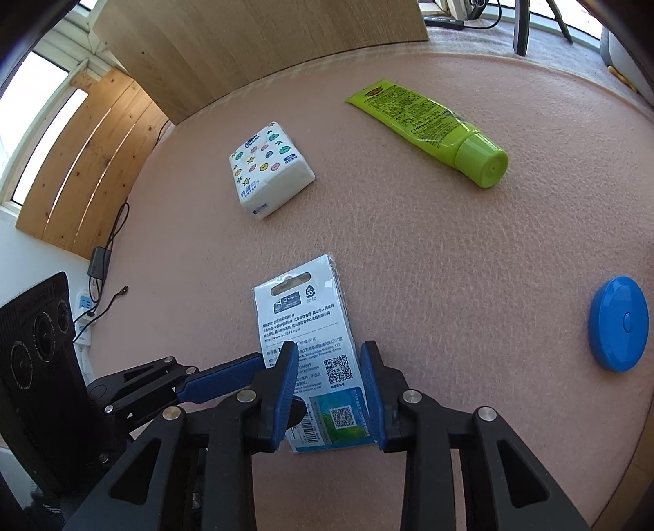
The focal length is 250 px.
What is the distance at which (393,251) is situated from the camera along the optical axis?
0.437 feet

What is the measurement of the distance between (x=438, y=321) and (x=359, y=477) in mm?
94

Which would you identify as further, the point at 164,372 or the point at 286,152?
the point at 286,152

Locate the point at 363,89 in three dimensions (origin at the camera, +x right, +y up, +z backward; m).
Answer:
(0.033, 0.183, -0.184)

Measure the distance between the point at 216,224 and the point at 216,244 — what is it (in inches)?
0.89

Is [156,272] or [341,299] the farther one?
[156,272]

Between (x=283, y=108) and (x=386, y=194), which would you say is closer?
(x=386, y=194)

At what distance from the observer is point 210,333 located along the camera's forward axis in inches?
7.01

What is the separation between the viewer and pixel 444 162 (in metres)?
0.124

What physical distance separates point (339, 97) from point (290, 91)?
0.285 feet

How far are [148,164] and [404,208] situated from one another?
1.939 feet

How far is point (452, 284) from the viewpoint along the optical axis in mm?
115

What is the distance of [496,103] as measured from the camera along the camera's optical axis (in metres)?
0.123

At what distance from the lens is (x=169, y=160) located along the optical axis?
1.146 feet

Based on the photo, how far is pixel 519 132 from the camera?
0.112 metres

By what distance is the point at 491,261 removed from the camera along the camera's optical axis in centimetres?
10.8

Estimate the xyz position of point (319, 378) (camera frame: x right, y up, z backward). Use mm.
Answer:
(-5, -49, -124)

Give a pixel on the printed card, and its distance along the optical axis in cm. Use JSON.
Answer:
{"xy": [304, 334], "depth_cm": 13.3}
